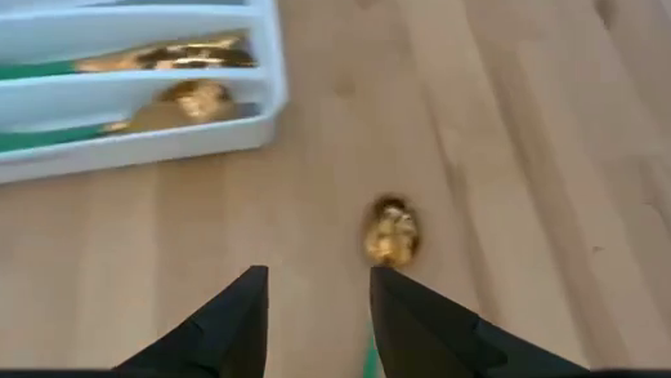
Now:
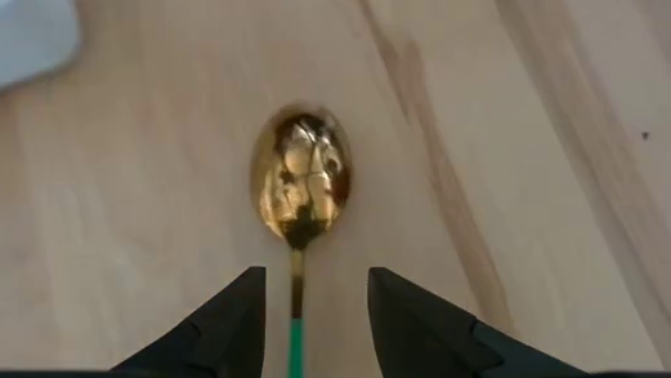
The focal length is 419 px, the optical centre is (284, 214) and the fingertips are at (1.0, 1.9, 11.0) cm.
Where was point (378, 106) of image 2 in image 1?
[440, 204]
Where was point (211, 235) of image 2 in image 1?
[333, 263]
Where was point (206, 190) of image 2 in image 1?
[333, 236]
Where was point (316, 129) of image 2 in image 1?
[401, 209]
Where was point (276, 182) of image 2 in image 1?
[377, 237]
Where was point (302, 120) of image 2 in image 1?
[393, 203]
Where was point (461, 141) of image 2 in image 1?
[487, 232]
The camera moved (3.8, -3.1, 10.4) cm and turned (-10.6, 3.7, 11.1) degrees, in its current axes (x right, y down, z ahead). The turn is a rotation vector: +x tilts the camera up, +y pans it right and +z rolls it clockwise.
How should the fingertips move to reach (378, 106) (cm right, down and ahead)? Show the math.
In image 1: (440, 204)
Lens distortion: small, but the parallax is too slight for a reliable depth
Depth ≈ 14.8 cm
Right of the camera = (x - centre x) × depth / focal length = (378 - 284) × 14.8 / 419 = 3.3 cm
Down from the camera = (y - centre y) × depth / focal length = (106 - 214) × 14.8 / 419 = -3.8 cm
Offset = (right, down, depth) - fingertips = (3.3, -3.8, 14.8) - (1.0, 1.9, 11.0) = (2.3, -5.7, 3.8) cm
Between the fingers? no
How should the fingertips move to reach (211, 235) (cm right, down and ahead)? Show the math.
In image 1: (333, 263)
Lens distortion: small
With the camera's turn undone = (333, 263) rotated by (10.6, -3.7, -11.1) degrees = (307, 178)
Shift in x = 307 - 211 = 96 px
Pixels from centre = 307 - 284 = 23 px
Depth = (focal length × move right - pixels from centre × move ahead) / shift = (419 × 3.8 - 23 × 10.4) / 96 = (1592.2 - 239.2) / 96 = 1353 / 96 = 14.1 cm
Right of the camera = (x - centre x) × depth / focal length = (211 - 284) × 14.1 / 419 = -2.5 cm
Down from the camera = (y - centre y) × depth / focal length = (235 - 214) × 14.1 / 419 = 0.7 cm
Offset = (right, down, depth) - fingertips = (-2.5, 0.7, 14.1) - (1.0, 1.9, 11.0) = (-3.5, -1.2, 3.1) cm
Between the fingers? no
